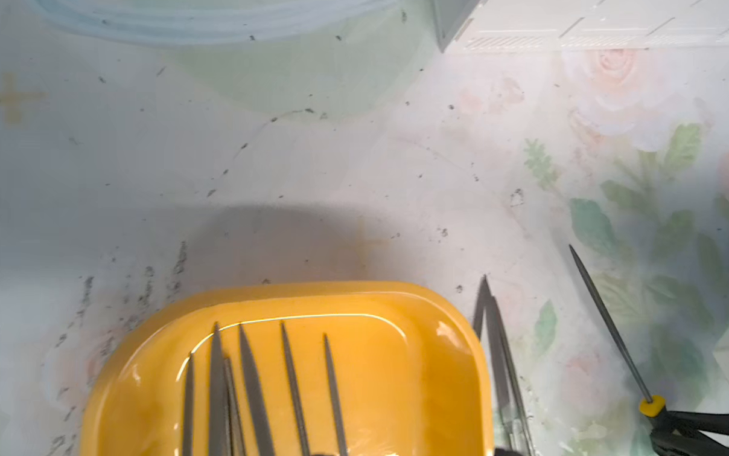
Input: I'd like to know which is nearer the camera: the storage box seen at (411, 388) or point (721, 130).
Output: storage box seen at (411, 388)
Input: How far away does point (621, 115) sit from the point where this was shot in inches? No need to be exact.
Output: 12
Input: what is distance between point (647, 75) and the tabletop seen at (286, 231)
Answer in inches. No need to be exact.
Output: 12
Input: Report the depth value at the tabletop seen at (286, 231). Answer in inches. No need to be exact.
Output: 10
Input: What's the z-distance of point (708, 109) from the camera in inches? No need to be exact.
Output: 12
